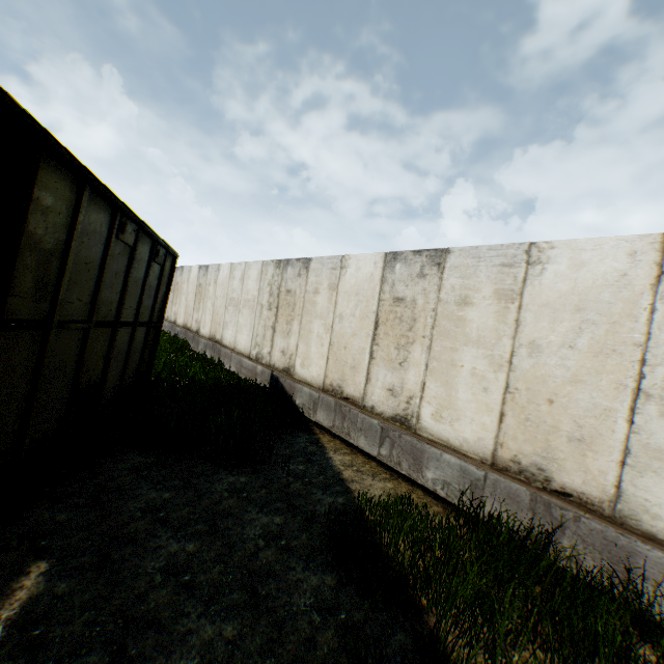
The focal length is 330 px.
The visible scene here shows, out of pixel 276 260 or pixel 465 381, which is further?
pixel 276 260

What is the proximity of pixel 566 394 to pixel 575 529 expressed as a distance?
4.69 feet

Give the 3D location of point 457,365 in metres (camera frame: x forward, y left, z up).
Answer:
(4.83, -1.82, -0.49)

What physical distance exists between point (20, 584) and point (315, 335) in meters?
5.67

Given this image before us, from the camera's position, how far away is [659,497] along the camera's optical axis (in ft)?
10.3

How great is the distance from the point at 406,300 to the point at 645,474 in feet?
11.7

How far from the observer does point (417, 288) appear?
549 centimetres

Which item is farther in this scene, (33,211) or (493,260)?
(493,260)

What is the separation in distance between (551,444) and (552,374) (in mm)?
814

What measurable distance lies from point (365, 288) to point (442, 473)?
344 cm

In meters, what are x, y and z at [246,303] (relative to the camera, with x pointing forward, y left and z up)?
(10.52, 2.71, 0.90)

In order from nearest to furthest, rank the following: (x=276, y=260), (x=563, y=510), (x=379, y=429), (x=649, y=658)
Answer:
(x=649, y=658)
(x=563, y=510)
(x=379, y=429)
(x=276, y=260)

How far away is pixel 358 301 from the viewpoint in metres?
6.55

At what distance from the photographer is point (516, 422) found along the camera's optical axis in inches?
164

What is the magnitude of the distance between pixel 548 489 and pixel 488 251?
3.05 meters

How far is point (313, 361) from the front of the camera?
7512 millimetres

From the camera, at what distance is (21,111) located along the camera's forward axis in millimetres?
2447

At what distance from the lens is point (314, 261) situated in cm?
782

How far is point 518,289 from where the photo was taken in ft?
14.0

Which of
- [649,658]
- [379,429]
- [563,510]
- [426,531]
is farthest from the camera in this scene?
[379,429]

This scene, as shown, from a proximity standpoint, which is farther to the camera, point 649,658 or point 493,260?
point 493,260

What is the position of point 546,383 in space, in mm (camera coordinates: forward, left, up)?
(3939, -2542, -609)

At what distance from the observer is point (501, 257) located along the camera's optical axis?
4.47m
